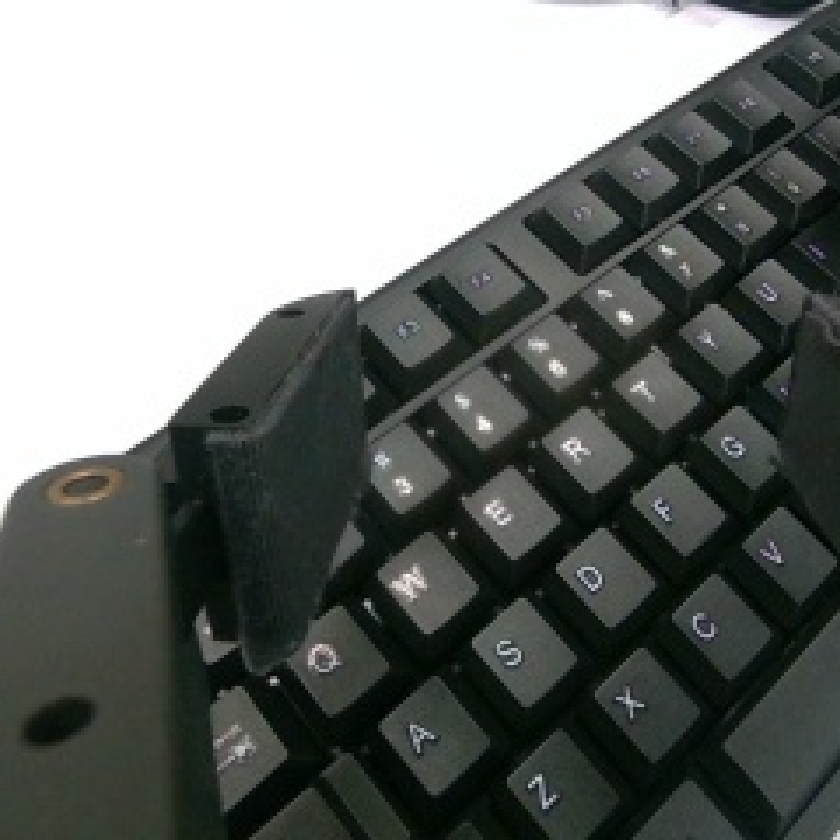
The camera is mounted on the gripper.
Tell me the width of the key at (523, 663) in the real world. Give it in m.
0.014 m
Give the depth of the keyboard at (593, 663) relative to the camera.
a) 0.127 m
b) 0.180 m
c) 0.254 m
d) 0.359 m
a
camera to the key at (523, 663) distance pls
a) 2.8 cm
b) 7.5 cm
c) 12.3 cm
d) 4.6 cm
c
